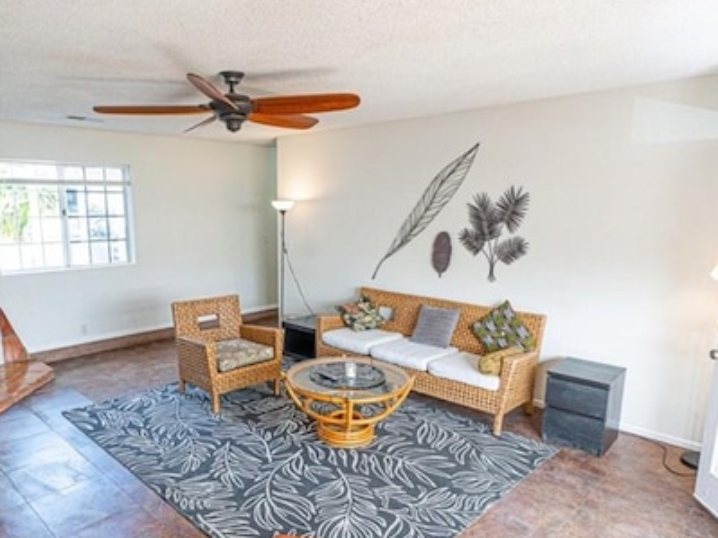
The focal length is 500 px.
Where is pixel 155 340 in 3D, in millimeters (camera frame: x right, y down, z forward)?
(-2661, 941, 6136)

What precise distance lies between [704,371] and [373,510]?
2602mm

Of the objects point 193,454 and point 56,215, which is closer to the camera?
point 193,454

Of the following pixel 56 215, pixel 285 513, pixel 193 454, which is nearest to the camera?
pixel 285 513

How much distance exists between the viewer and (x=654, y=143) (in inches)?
153

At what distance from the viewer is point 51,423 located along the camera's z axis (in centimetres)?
364

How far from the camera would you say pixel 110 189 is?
18.8 feet

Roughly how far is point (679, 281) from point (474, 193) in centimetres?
174

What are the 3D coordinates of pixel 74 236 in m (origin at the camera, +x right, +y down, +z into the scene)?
(-3.32, -0.37, 5.45)

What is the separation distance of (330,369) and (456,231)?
192cm

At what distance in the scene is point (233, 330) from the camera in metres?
4.81

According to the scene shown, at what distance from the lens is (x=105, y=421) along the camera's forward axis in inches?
146

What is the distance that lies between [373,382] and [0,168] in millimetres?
4441

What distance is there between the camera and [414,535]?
8.46 ft

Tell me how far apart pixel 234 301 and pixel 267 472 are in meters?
2.17

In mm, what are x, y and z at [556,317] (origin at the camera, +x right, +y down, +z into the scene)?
(1630, 426, 4403)

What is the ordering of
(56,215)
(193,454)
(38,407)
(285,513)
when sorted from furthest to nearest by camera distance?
(56,215) → (38,407) → (193,454) → (285,513)

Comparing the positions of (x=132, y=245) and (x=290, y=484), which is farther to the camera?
(x=132, y=245)

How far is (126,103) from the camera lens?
4.00 m

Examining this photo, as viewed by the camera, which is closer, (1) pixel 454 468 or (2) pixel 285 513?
(2) pixel 285 513

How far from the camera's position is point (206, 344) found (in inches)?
156

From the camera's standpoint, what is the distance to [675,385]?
3.87 m

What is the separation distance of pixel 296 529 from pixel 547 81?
132 inches
